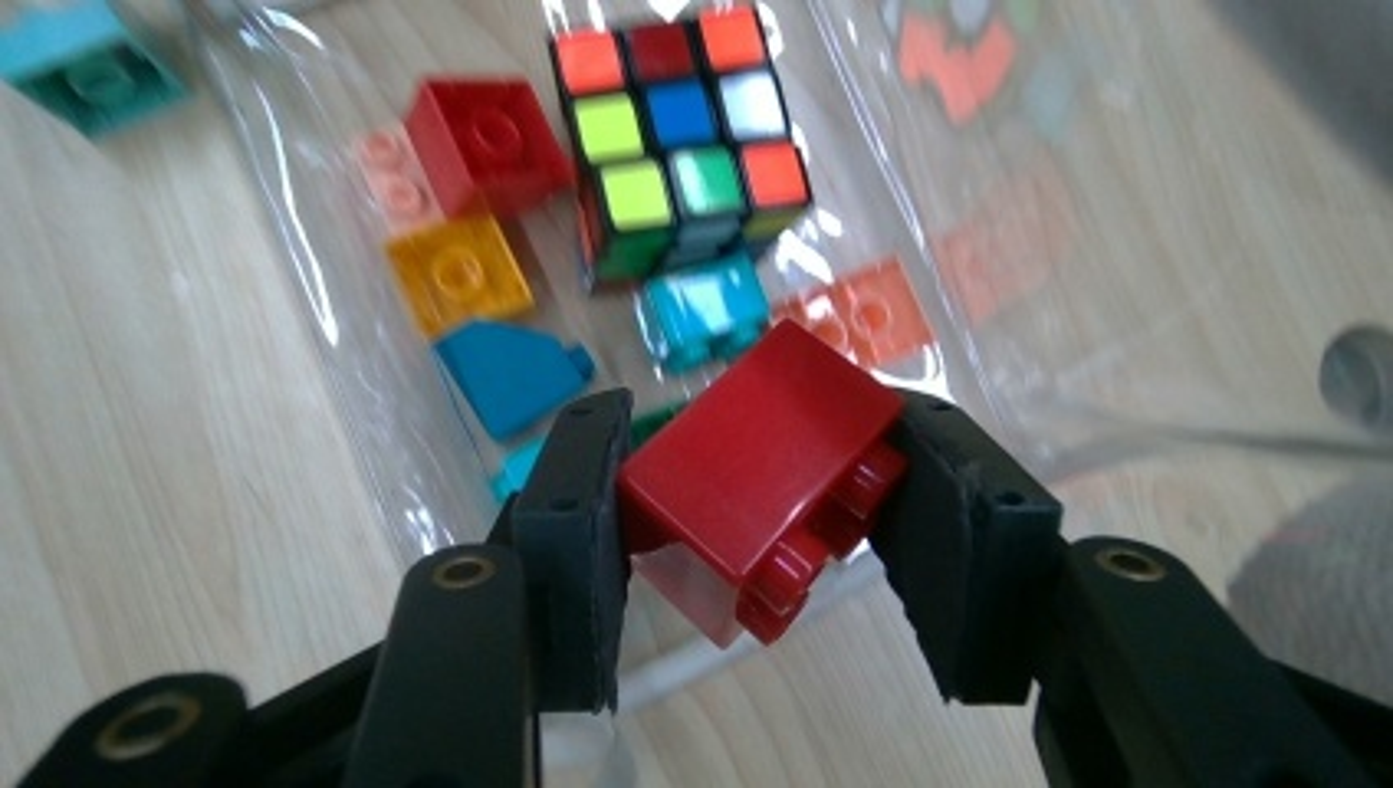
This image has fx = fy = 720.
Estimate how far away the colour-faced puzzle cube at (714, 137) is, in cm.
18.2
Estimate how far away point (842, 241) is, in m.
0.244
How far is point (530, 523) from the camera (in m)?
0.069
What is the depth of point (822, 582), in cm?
22.5
